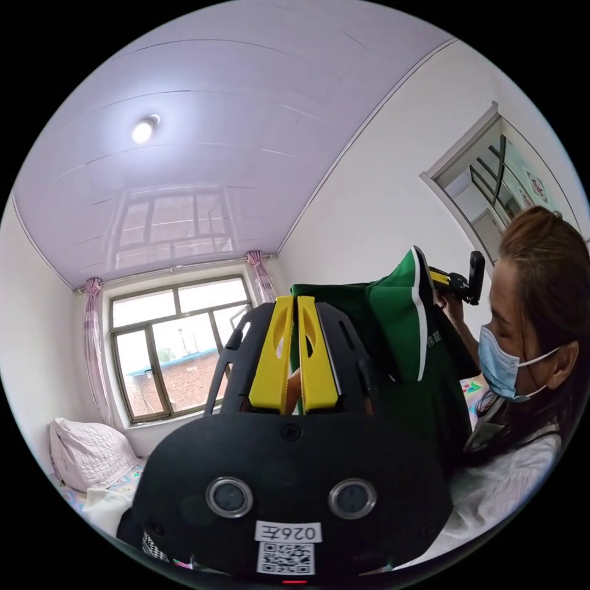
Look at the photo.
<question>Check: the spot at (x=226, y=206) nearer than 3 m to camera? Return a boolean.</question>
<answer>True</answer>
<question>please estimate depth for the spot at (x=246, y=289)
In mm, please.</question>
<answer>The spot at (x=246, y=289) sits about 2987 mm away.</answer>
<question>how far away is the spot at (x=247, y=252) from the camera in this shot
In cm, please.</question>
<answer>I'd estimate 290.8 cm.</answer>
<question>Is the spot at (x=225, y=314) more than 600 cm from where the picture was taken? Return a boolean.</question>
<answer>False</answer>
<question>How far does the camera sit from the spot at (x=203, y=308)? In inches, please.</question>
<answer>Depth: 104.3 in.</answer>
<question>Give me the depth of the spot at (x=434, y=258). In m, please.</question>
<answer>It's about 1.260 m away.</answer>
